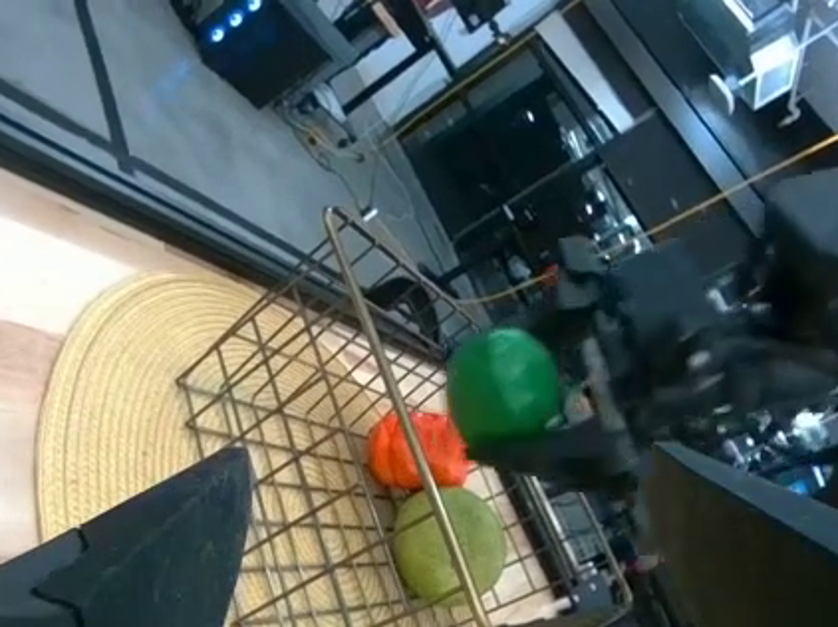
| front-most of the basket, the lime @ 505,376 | the lime |
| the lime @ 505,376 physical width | 58 millimeters |
